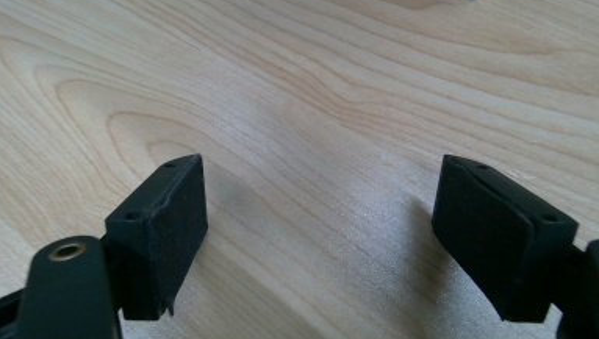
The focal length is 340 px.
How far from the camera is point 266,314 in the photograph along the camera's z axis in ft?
0.30

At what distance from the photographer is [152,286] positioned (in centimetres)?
6.4

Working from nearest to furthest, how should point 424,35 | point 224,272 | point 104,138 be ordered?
point 224,272 → point 104,138 → point 424,35

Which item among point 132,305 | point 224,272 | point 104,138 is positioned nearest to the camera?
point 132,305

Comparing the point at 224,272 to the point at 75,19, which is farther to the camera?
the point at 75,19

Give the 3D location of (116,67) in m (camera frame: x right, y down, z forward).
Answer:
(-0.074, -0.041, 0.135)

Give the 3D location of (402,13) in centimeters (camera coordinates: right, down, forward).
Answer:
(4.6, -6.9, 15.0)

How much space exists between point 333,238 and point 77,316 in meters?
0.07

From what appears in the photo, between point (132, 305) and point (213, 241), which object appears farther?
point (213, 241)

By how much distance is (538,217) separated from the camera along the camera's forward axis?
6.3 centimetres

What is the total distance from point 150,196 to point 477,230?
71 millimetres

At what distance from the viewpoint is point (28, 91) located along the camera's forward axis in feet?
0.42

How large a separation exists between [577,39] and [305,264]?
148mm

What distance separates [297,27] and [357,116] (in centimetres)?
5.2

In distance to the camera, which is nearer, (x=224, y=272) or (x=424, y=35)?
(x=224, y=272)

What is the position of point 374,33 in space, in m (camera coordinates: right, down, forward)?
(0.032, -0.058, 0.144)

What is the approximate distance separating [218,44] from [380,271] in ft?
0.36

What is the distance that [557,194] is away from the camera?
0.11m

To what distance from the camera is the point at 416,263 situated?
0.328 feet

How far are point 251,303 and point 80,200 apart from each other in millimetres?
65

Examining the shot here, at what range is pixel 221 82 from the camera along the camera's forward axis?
0.13 m

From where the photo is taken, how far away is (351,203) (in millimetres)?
108

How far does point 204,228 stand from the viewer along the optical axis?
10.2 centimetres
